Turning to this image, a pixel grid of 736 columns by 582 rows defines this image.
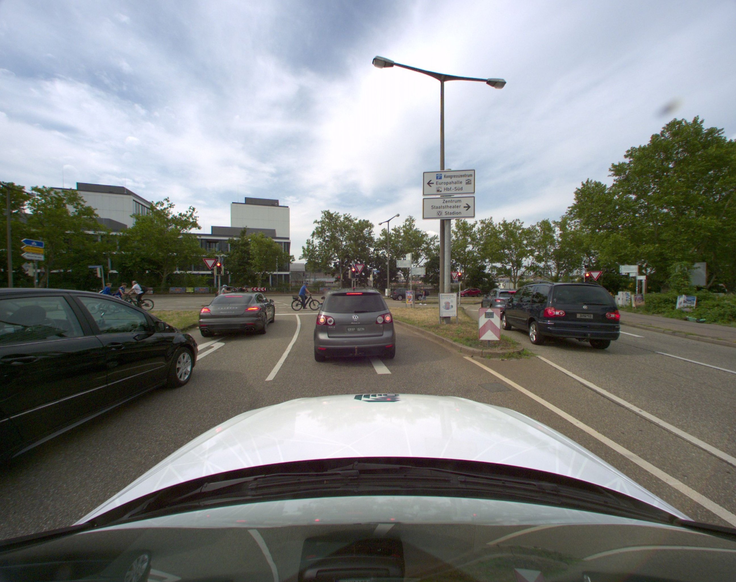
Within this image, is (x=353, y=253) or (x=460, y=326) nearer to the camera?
(x=460, y=326)

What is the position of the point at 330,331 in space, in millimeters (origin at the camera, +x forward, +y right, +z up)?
(5467, -836, -820)

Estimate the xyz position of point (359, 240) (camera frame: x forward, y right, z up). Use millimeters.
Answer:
(42811, -2163, 7525)

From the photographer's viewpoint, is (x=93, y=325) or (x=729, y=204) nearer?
(x=93, y=325)

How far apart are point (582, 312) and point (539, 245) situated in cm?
5680

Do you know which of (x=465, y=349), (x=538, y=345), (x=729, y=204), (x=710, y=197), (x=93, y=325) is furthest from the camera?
(x=710, y=197)

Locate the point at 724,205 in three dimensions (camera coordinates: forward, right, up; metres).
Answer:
(29.20, 37.25, 8.77)

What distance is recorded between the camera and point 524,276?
2220 inches

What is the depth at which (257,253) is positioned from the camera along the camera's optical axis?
39.7 meters

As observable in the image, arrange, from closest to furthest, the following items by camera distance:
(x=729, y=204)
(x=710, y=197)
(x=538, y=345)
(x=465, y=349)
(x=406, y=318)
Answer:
(x=465, y=349)
(x=538, y=345)
(x=406, y=318)
(x=729, y=204)
(x=710, y=197)

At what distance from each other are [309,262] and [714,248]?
55284 mm

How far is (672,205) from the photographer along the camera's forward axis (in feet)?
99.1

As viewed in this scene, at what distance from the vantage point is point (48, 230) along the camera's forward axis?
30082 mm

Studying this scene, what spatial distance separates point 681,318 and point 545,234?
49519mm

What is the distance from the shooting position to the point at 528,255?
51506mm

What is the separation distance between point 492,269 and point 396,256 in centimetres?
2300

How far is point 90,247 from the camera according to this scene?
32586 millimetres

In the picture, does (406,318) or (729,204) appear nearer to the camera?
(406,318)

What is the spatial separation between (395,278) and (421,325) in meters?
38.1

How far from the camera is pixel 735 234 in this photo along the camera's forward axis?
2819 cm

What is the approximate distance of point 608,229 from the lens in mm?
38561

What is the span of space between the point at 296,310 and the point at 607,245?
36081 millimetres

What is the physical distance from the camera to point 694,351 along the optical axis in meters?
7.05
